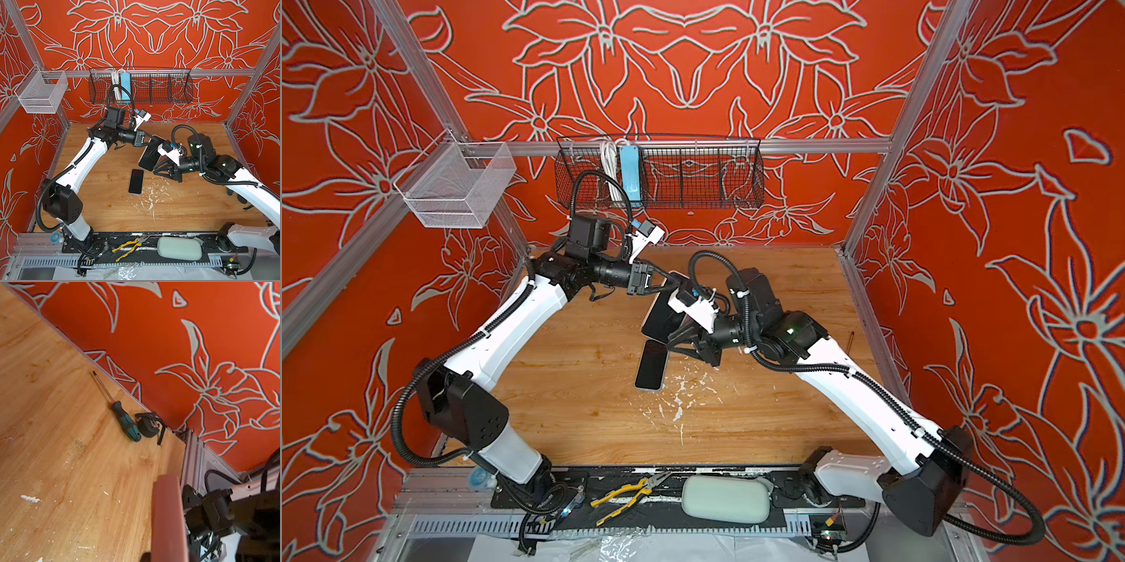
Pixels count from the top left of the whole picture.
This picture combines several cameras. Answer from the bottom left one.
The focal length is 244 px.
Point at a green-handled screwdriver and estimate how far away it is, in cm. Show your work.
Position in the image: (123, 420)
Edges: (94, 376), (138, 441)
Span in pixels = √((138 − 94)² + (441 − 376)²) = 78 px
Physical span ≈ 20.0 cm
Depth = focal length × physical span ÷ span in pixels = 244 × 20.0 ÷ 78 = 62.6 cm
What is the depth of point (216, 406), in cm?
76.1
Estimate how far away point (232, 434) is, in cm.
81.6
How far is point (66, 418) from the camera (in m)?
0.515
